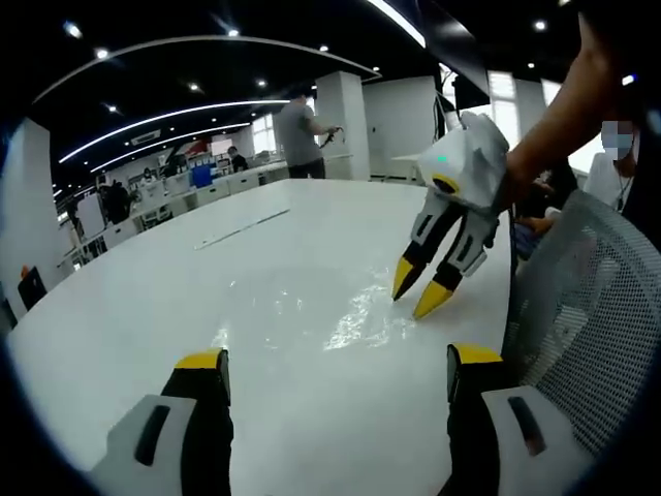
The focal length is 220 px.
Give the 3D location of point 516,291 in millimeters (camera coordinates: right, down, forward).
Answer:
(247, 59, 219)

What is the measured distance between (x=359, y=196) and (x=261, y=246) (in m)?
0.406

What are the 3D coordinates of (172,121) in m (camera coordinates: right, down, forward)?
(-4.329, -3.364, 3.824)

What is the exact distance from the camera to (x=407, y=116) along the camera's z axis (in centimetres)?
398.3

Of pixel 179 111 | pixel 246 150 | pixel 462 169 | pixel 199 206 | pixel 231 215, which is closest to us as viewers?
pixel 462 169

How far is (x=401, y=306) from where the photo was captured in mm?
244

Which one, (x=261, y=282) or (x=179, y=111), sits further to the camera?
(x=179, y=111)

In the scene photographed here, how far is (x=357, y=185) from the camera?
90.9cm

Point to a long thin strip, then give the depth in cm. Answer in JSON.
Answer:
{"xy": [243, 227], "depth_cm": 55.3}

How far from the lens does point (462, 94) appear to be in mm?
1023

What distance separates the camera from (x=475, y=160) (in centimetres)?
14.0

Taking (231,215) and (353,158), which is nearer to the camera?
(231,215)

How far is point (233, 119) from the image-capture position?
5.126 m

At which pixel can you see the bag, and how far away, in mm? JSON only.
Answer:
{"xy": [310, 310], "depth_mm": 255}

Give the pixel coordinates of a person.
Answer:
[303, 134]

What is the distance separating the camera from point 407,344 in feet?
0.633

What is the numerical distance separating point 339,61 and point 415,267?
4.817 metres

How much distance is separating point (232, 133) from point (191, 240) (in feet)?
21.088

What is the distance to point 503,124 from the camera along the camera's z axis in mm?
2636

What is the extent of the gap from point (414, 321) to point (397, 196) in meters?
0.541
